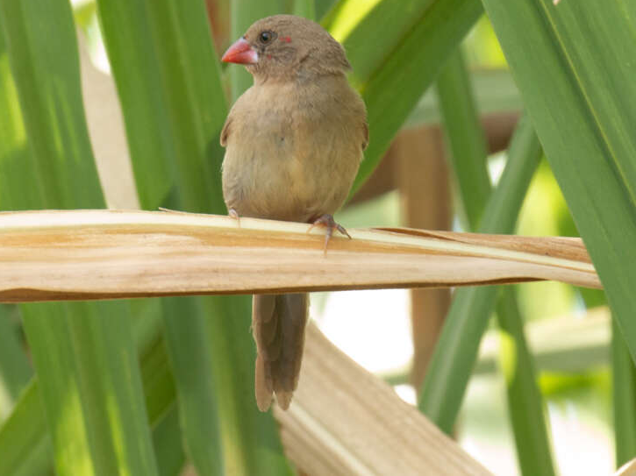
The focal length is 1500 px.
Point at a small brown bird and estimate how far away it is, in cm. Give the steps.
Position in the image: (288, 166)
Endpoints: (277, 401), (298, 18)
Apparent span = sqrt((298 - 277)^2 + (401 - 18)^2) = 384 px
True span ≈ 10.8 cm
Depth = focal length * true span / apparent span = 1500 * 10.8 / 384 = 42.2 cm
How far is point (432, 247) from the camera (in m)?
0.30
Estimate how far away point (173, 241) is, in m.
0.29
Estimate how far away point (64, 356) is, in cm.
33.4
